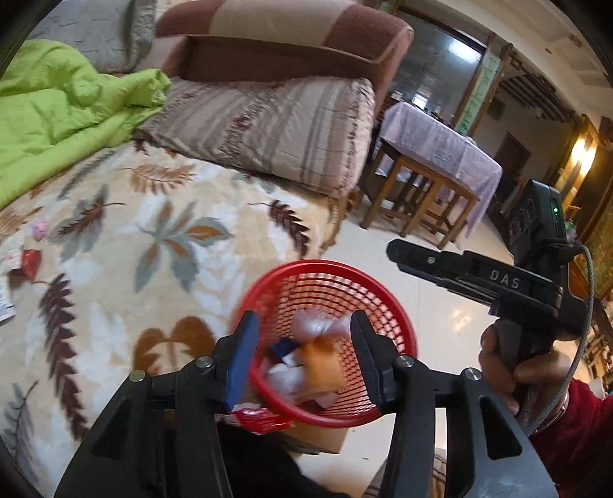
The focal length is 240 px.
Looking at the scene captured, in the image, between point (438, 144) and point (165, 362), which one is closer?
point (165, 362)

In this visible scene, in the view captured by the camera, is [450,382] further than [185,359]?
No

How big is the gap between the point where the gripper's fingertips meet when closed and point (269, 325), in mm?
175

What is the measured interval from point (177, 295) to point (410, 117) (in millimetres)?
1699

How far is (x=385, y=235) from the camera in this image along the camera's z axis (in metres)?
1.334

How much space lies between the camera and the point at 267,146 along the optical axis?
435 mm

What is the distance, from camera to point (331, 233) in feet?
1.758

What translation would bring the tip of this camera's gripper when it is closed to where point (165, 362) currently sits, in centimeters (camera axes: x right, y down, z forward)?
(-13.1, 6.6, 4.5)

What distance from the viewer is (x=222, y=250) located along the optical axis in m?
0.294

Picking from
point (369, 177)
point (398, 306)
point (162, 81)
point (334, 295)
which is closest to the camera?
point (398, 306)

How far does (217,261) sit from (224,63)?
2.339 feet

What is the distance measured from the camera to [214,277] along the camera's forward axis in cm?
26.4

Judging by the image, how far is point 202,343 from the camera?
20.9cm

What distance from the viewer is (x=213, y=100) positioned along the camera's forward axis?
509 millimetres

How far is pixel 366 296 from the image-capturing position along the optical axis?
1.034 ft

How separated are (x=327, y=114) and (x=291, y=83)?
203 millimetres

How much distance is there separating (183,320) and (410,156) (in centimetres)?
123.9

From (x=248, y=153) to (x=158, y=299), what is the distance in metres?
0.344

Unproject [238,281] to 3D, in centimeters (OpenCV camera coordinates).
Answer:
(-8.1, 3.2, 27.5)

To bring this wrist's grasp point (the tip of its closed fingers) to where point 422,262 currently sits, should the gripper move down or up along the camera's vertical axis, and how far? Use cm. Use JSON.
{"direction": "up", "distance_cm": 2.9}

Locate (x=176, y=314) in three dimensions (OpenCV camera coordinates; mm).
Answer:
(-134, 61, 212)

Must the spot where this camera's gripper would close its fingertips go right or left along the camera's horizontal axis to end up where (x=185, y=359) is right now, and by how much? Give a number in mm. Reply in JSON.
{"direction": "left", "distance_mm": 115}

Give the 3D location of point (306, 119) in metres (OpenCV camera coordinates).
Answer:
(0.001, -0.284, 0.436)

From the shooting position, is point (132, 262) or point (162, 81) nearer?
point (132, 262)

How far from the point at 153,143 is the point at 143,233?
1.155 ft

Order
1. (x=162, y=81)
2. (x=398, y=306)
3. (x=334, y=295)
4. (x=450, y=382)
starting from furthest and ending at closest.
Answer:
1. (x=162, y=81)
2. (x=334, y=295)
3. (x=398, y=306)
4. (x=450, y=382)

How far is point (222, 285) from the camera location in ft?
0.858
